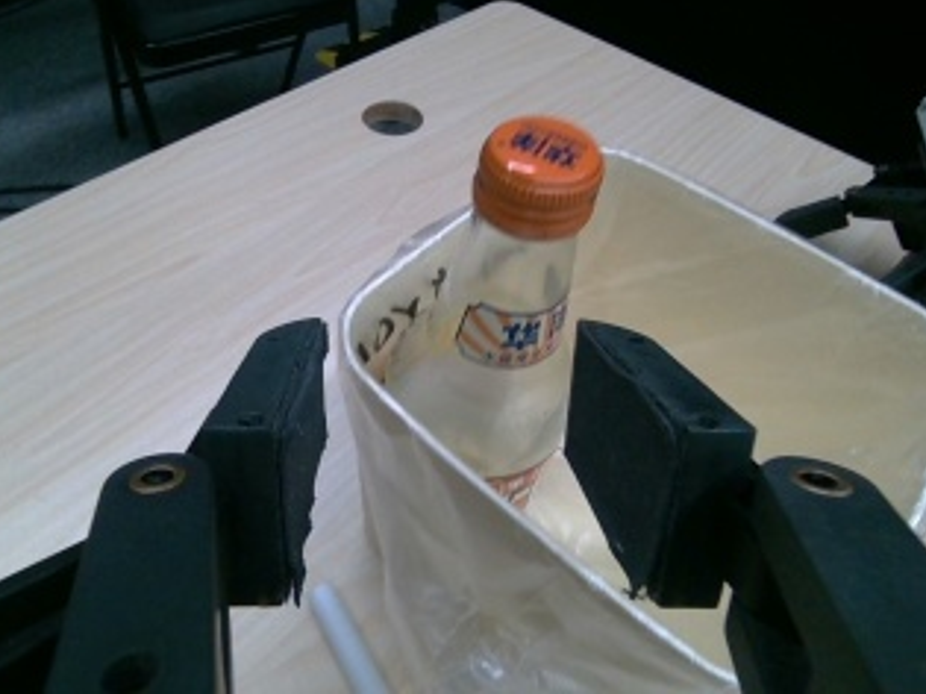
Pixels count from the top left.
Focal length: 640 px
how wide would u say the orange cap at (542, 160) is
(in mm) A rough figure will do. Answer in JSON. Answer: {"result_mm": 28}
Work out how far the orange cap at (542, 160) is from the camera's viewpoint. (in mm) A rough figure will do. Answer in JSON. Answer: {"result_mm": 143}
